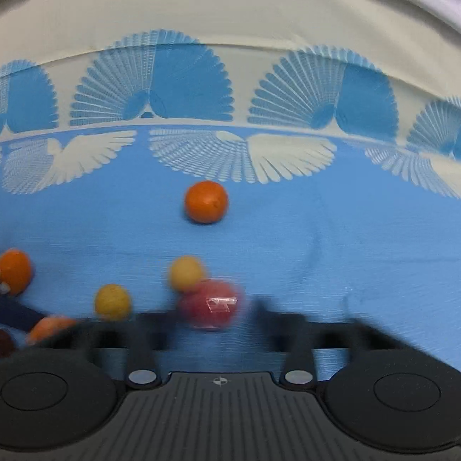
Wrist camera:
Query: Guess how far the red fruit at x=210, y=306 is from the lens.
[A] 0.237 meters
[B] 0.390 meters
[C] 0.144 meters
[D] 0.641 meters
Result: C
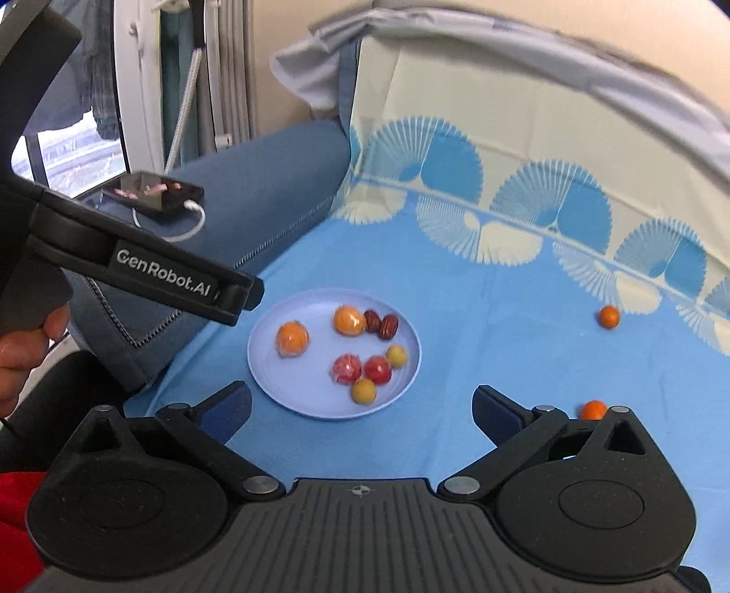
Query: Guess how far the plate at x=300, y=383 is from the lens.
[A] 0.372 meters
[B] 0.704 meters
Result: A
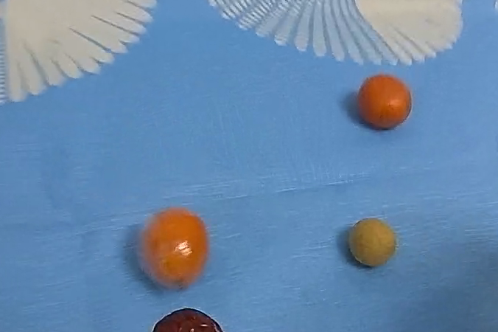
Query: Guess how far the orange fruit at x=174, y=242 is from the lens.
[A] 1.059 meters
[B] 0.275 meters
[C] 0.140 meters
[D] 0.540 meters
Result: B
